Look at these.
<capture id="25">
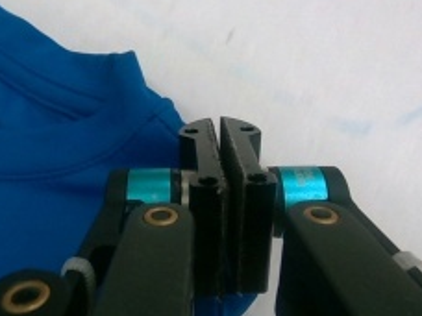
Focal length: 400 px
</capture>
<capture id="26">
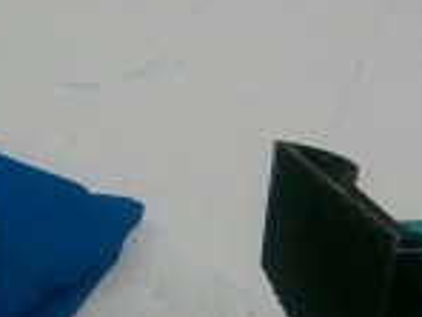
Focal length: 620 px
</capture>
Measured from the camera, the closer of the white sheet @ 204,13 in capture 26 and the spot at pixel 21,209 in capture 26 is the spot at pixel 21,209 in capture 26.
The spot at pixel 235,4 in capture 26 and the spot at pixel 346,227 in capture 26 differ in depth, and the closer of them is the spot at pixel 346,227 in capture 26.
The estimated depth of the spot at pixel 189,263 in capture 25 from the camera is 6 cm.
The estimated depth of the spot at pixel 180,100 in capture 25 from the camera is 15 cm.
